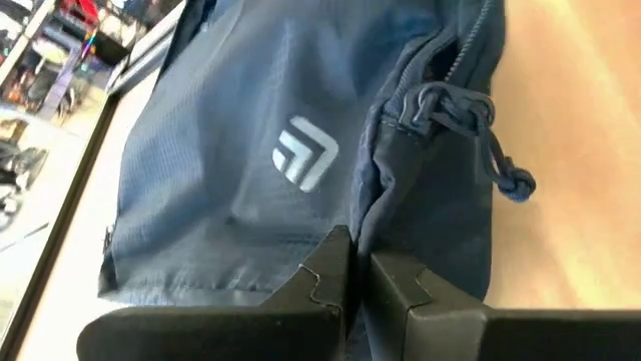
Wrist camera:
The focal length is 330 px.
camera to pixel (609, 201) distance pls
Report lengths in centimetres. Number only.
14.3

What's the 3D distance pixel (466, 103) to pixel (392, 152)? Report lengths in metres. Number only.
0.031

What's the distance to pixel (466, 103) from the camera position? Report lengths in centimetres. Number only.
10.6

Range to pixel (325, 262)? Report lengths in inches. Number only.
3.0

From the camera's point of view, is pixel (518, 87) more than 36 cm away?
No

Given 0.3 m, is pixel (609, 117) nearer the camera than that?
Yes

